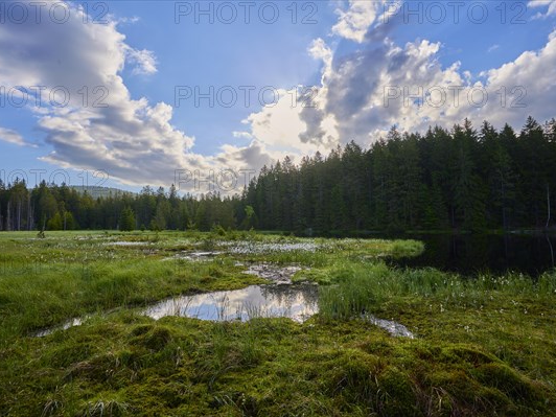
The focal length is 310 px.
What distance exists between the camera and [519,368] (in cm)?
478

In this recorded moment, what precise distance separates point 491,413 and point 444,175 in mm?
61772

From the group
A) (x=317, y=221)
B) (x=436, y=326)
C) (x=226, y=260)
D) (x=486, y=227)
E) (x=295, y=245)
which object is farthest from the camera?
(x=317, y=221)

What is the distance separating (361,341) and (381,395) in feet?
5.55

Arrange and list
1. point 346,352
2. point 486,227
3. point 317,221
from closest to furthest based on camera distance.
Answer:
point 346,352
point 486,227
point 317,221

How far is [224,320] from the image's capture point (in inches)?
298

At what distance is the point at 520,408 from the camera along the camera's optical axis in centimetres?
378

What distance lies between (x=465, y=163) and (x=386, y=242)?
3126 cm

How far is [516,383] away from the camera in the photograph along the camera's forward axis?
4067 mm

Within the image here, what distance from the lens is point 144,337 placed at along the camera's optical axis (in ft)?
18.3

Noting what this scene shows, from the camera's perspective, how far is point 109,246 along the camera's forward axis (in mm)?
28291

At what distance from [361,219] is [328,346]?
6314 centimetres

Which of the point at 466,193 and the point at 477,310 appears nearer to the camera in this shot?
the point at 477,310

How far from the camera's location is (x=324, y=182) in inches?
3004

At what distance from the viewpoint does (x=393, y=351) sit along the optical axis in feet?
16.0

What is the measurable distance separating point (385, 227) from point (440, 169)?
15.0 metres

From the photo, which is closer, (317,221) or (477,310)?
(477,310)

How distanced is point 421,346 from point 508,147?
65.2m

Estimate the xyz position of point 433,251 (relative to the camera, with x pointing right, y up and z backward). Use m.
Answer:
(13.15, -3.65, -26.46)

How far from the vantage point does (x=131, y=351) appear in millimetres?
5139

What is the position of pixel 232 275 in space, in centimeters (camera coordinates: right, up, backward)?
(-208, -308, -1429)

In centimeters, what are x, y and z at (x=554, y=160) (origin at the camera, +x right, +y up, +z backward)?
(4513, 781, -5106)

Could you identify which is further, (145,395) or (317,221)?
(317,221)
